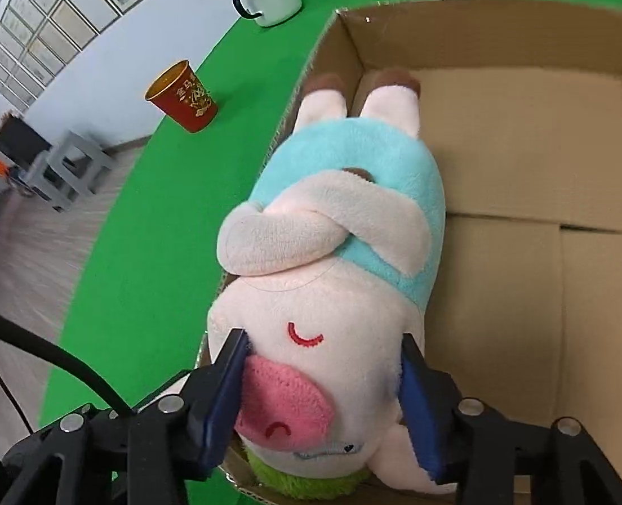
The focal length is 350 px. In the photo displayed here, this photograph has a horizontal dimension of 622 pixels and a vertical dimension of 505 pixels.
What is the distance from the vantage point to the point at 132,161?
2.152 meters

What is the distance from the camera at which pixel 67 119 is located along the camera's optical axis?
82.93 inches

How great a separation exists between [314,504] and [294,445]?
0.051 metres

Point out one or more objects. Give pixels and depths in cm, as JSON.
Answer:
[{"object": "pig", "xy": [351, 216], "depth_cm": 12.2}]

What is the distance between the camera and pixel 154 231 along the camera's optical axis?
0.368m

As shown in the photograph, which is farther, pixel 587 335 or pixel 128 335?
pixel 128 335

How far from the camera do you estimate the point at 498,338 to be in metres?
0.167

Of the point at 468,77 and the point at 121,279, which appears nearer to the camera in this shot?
the point at 468,77

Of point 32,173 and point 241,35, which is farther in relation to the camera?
point 32,173

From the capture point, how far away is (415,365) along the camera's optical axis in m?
0.099

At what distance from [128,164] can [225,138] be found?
86.41 inches

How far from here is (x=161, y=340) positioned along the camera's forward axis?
0.290 meters

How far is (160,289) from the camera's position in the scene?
319mm

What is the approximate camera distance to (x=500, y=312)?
0.173 meters

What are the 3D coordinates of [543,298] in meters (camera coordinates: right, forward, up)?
(0.132, 0.166, -0.027)

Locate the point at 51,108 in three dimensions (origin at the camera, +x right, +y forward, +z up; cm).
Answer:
(-205.5, 199.8, 111.7)

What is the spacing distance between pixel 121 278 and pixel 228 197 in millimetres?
165

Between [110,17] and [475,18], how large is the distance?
1755 millimetres
